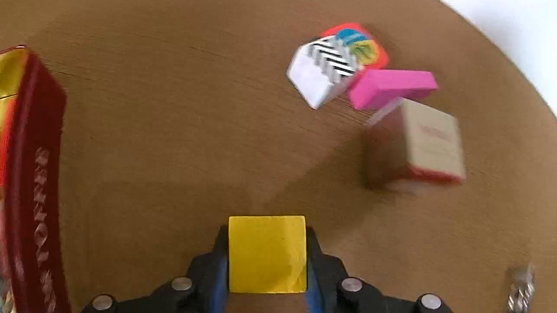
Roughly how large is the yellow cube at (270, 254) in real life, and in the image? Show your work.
Actual span ≈ 3.1 cm
Endpoints: (229, 255), (306, 254)
Apparent span = √((306 - 229)² + (255 - 254)²) = 77 px
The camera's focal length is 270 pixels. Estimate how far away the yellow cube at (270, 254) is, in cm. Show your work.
Depth = focal length × actual span / apparent span = 270 × 3.1 / 77 = 10.9 cm
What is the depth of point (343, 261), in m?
0.149
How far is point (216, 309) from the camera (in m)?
0.075
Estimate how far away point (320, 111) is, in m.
0.168
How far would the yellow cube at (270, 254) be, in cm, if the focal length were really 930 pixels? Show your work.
Depth = focal length × actual span / apparent span = 930 × 3.1 / 77 = 37.4 cm
